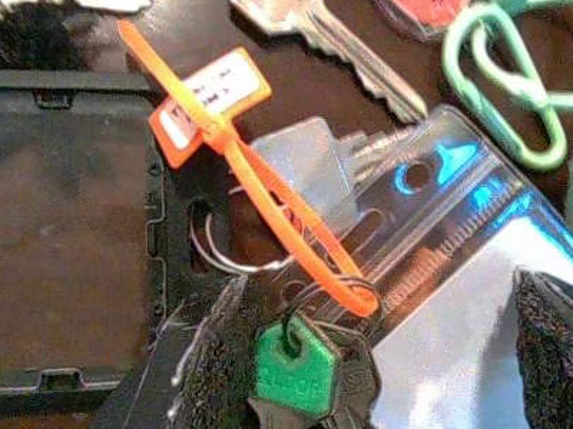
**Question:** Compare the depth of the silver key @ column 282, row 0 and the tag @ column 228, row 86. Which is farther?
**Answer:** The farther one is the silver key.

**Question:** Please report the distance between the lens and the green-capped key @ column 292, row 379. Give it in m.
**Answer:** It's 0.109 m away.

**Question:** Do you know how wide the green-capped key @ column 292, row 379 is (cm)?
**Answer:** It measures about 1.6 cm.

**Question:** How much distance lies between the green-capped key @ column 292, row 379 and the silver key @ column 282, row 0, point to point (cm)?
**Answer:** They're about 9.7 cm apart.

